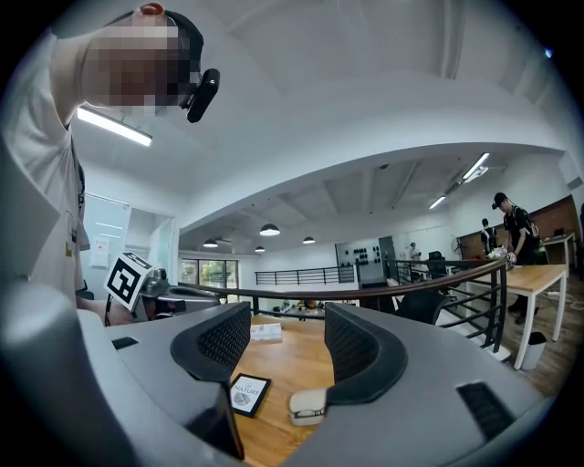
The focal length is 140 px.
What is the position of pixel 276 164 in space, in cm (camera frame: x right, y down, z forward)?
(-17.2, -94.5, 171.1)

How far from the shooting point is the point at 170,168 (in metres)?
2.52

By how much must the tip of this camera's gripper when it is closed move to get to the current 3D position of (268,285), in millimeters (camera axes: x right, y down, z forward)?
(-1198, 2888, 7812)

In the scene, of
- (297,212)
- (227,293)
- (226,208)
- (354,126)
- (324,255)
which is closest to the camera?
(354,126)

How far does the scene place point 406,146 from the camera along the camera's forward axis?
995 millimetres

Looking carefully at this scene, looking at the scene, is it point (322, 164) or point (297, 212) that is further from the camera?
point (297, 212)

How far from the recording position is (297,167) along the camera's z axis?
153.8 centimetres

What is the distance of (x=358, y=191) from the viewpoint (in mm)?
4761

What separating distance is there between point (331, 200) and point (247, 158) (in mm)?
4144

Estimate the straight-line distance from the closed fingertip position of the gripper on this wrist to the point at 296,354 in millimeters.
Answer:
827

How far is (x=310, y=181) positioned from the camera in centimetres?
158.0

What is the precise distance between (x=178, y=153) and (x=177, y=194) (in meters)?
0.96

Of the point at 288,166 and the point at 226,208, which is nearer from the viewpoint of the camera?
the point at 288,166

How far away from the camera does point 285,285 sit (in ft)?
25.37

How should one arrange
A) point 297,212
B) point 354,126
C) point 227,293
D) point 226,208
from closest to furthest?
point 354,126, point 227,293, point 226,208, point 297,212

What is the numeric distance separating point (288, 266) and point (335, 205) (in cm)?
423.2

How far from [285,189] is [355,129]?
1137 millimetres

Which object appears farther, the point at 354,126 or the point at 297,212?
the point at 297,212

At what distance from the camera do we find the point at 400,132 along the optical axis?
103.7 centimetres

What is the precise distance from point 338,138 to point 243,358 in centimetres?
214.4

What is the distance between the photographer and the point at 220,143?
2.46 m

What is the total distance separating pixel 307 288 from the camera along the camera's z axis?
7.34 m

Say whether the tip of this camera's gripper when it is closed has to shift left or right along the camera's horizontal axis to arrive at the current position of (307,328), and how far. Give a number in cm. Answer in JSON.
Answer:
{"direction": "right", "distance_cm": 15.0}

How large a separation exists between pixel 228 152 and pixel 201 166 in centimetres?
109.3

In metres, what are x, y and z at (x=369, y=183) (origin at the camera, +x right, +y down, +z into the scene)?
(2.751, -1.786, 4.197)

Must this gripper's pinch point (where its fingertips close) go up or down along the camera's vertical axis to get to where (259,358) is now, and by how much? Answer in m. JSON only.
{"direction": "down", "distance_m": 0.631}

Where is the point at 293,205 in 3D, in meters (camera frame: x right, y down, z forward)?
(0.175, -1.212, 5.488)
